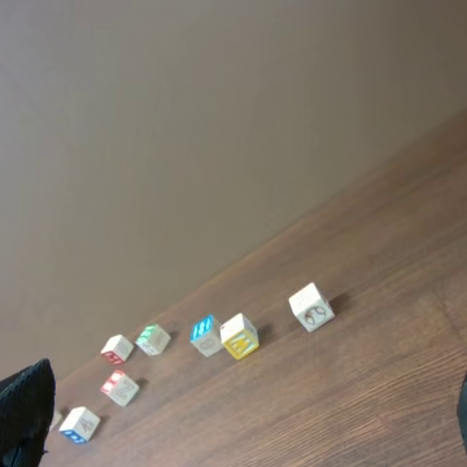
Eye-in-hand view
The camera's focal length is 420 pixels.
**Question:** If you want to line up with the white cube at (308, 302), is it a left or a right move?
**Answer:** right

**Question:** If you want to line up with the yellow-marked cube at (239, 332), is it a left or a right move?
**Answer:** left

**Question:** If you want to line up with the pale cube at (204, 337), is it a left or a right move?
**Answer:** left

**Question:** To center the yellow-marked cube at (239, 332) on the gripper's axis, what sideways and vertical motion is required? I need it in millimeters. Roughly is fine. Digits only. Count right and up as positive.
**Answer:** -20, -205

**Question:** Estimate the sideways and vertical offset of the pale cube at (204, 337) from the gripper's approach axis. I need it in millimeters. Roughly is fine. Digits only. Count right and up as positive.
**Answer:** -62, -238

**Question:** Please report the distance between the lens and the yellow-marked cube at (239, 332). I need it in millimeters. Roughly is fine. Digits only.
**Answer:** 437

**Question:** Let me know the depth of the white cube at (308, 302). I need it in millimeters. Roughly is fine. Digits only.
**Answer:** 400

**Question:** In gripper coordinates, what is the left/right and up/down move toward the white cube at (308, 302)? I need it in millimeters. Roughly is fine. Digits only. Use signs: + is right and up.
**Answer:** 47, -156

